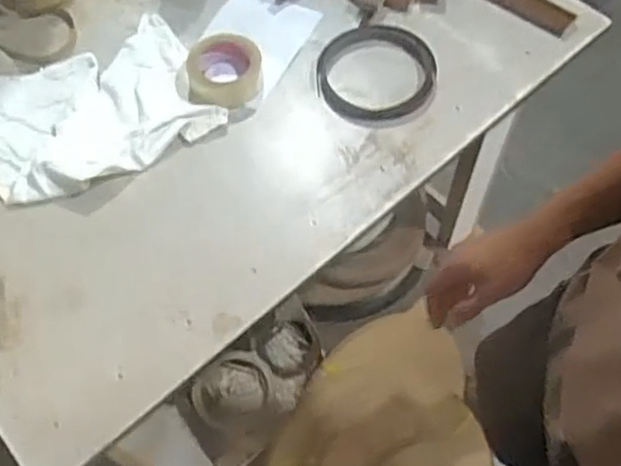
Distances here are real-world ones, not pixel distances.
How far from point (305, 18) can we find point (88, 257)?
19.44 inches

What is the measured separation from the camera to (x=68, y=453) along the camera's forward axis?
0.741 metres

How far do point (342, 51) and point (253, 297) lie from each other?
1.349ft

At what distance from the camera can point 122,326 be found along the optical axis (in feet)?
2.658

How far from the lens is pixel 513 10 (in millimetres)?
1052

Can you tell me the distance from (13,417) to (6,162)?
0.345 metres

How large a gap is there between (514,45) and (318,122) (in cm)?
32.3

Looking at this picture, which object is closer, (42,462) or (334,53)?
(42,462)

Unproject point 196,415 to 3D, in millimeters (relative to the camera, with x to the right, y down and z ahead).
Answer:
(-223, 355, 1315)

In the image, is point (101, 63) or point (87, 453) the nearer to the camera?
point (87, 453)

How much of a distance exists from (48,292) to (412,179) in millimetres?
486

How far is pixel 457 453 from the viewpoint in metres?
1.419

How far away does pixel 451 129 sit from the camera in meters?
0.946

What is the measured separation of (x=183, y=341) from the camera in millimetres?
807

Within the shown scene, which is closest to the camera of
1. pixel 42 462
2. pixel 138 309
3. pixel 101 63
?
pixel 42 462

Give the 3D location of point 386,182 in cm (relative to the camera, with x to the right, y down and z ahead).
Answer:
(10.1, -6.7, 90.4)

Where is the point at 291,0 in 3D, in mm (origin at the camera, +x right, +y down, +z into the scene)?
(-30, -371, 1079)

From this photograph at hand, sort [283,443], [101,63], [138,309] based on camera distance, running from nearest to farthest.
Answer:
[138,309] → [101,63] → [283,443]

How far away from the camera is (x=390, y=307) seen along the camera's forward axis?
4.756ft

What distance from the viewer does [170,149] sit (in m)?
0.925

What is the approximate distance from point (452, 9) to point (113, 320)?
0.693 metres

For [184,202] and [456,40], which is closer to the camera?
[184,202]

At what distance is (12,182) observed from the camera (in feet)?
2.936
